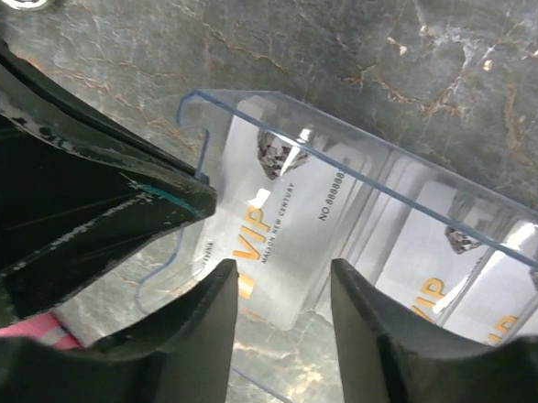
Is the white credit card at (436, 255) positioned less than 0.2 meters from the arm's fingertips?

yes

